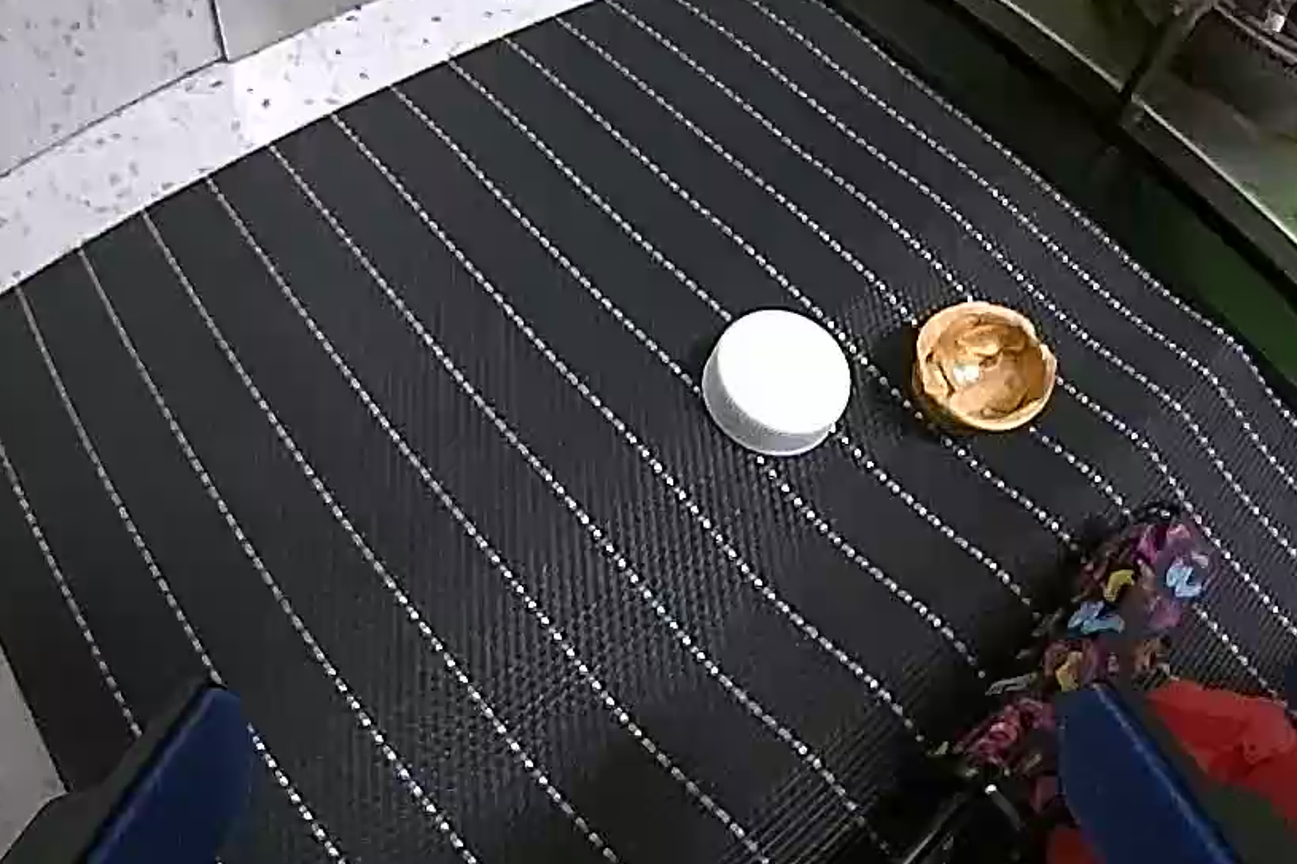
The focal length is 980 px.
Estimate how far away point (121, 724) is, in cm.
16.7
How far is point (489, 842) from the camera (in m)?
0.167
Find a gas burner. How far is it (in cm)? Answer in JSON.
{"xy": [1270, 34], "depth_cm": 28.6}
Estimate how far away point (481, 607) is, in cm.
19.2
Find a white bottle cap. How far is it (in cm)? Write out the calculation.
Location: (775, 385)
Opposite edges: (713, 347), (838, 418)
Apparent size = √((838 - 713)² + (418 - 347)²) = 144 px
Physical size ≈ 3.2 cm
Distance from the camera = focal length · physical size / apparent size = 980 · 3.2 / 144 = 21.8 cm
